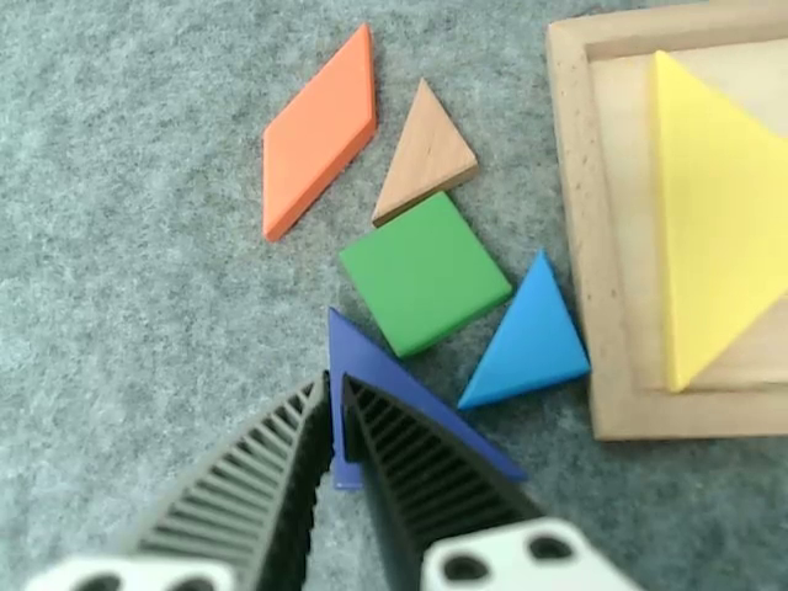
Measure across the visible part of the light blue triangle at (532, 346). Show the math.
Real size ≈ 2.2 cm
Edge pixels: (498, 328), (583, 372)
Size in the image = √((583 − 498)² + (372 − 328)²) = 96 px
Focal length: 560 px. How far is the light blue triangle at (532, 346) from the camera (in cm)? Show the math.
Depth = focal length × real size ÷ size in the image = 560 × 2.2 ÷ 96 = 12.8 cm
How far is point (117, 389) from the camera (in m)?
0.163
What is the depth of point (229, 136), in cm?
18.2
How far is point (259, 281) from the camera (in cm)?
16.7
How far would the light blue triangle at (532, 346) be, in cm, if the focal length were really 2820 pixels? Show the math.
Depth = focal length × real size ÷ size in the image = 2820 × 2.2 ÷ 96 = 64.6 cm
